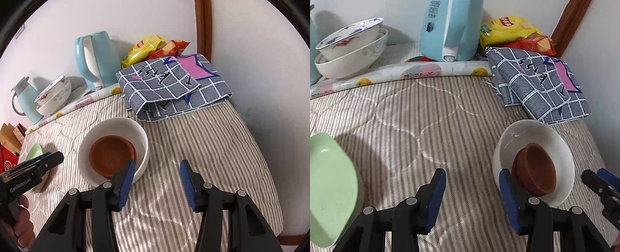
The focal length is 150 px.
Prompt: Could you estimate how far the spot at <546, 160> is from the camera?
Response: 18.2 centimeters

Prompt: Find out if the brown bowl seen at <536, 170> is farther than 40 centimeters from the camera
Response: no

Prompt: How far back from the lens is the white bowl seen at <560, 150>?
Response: 18.6 centimeters

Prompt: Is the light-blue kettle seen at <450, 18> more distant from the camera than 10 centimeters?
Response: yes

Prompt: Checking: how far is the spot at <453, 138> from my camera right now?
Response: 22.5 centimeters

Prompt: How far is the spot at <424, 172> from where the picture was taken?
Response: 18.8 centimeters

